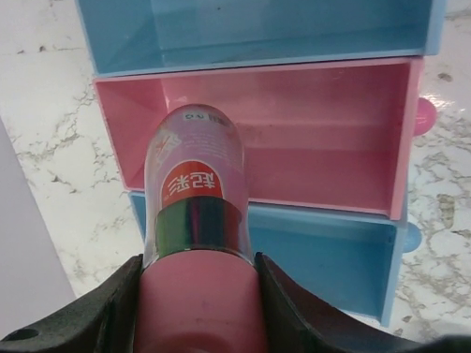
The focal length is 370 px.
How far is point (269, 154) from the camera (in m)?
0.254
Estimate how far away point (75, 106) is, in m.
0.324
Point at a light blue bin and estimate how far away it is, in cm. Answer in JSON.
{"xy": [142, 30], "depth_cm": 23.6}
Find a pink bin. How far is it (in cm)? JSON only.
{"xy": [326, 128], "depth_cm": 23.9}
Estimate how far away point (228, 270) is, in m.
0.111
